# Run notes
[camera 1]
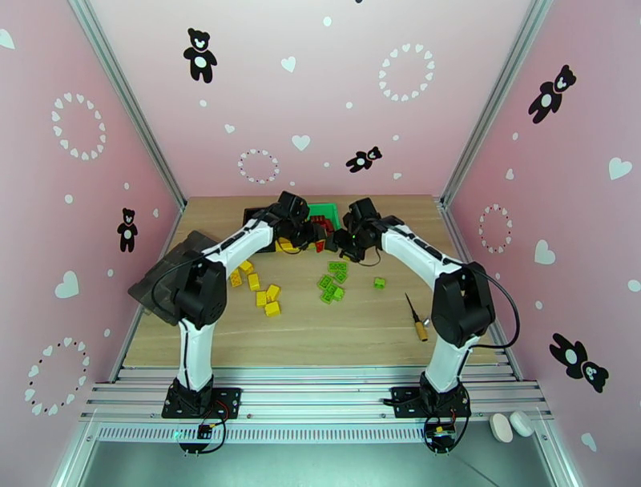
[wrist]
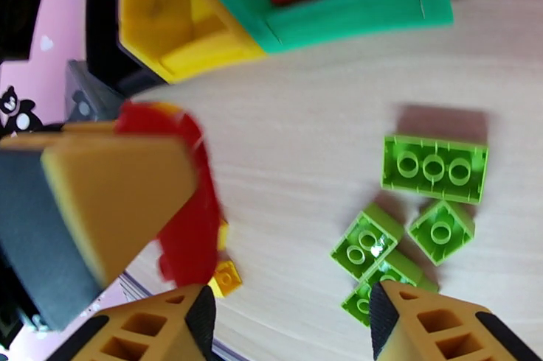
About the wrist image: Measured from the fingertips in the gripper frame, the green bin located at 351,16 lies 3.2 centimetres right, 7.5 centimetres up and 11.0 centimetres forward.
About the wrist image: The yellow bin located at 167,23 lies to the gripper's left.
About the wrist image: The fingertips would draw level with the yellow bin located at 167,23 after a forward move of 22.0 centimetres.
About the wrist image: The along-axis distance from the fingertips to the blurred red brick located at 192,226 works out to 0.9 centimetres.
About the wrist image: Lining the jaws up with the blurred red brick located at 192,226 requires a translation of 3.0 centimetres left and 2.3 centimetres up.
